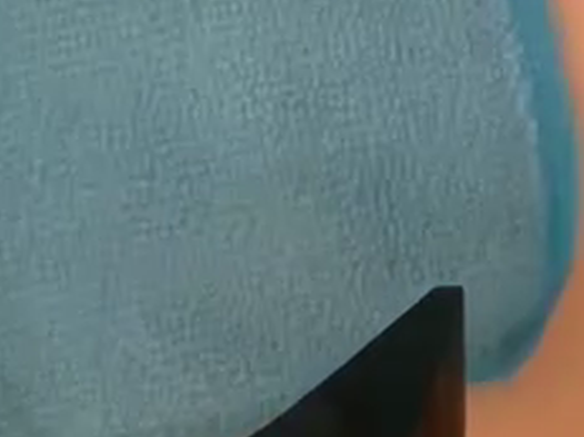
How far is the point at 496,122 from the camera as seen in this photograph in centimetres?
11.5

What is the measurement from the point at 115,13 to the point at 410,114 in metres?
0.044

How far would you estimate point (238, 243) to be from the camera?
12.4 centimetres

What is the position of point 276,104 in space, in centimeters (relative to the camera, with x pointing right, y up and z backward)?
(-0.2, 1.6, -12.0)

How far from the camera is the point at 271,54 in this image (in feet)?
0.391

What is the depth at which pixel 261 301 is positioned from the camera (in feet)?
0.409

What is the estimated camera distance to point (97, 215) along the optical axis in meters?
0.127

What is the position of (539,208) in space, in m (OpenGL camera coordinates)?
(0.036, 0.001, -0.115)

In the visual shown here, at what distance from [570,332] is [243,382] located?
49 millimetres

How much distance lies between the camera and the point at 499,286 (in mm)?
118

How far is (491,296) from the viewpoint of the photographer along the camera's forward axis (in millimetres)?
118

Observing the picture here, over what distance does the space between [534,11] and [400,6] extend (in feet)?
0.063

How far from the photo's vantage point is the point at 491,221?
11.7 centimetres

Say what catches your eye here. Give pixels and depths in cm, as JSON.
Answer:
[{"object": "teal towel", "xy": [112, 94], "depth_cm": 12.4}]

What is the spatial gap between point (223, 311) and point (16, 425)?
0.118 ft
